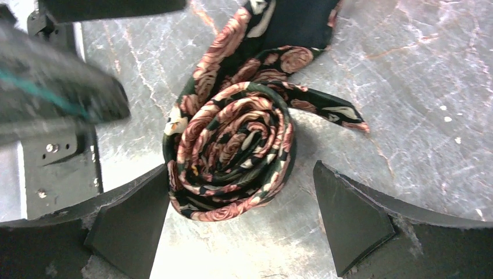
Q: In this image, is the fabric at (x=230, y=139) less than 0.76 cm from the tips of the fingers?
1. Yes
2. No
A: 2
